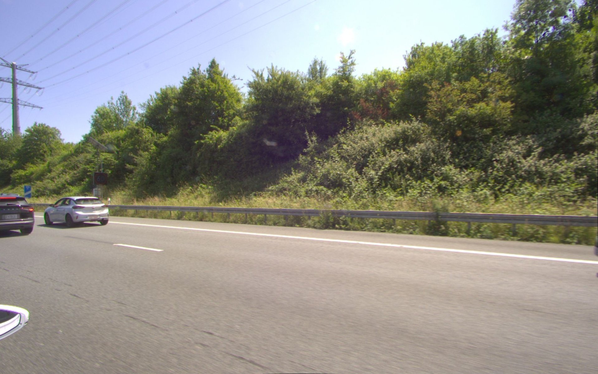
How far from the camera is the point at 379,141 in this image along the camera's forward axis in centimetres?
1888

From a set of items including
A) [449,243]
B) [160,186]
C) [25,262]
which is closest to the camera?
[25,262]

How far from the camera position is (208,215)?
61.1 ft

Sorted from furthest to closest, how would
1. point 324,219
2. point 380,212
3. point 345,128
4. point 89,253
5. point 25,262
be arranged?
point 345,128 > point 324,219 > point 380,212 > point 89,253 > point 25,262

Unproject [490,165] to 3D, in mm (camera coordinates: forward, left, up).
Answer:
(14596, -9110, 1246)

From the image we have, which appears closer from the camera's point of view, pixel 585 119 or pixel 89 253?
pixel 89 253

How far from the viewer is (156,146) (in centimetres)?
3349

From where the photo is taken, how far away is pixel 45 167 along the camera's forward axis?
46751 mm

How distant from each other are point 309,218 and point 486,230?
23.4 ft

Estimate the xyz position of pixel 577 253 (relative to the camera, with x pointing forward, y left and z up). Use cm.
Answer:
(767, -697, -147)

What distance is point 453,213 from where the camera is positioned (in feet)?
36.5

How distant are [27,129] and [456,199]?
71.9 meters

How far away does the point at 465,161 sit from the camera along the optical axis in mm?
15759

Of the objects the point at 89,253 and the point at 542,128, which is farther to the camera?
the point at 542,128

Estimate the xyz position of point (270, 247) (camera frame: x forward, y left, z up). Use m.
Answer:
(8.69, 0.82, -1.49)

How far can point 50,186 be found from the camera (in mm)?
37429

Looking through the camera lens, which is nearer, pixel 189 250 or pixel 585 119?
pixel 189 250

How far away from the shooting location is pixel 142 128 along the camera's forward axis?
33278 millimetres

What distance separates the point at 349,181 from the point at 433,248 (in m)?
9.48

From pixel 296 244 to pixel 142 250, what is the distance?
4.25 metres

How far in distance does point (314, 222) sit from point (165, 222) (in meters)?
8.25

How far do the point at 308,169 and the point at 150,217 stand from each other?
10872 mm

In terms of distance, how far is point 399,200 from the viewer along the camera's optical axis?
14.3 meters
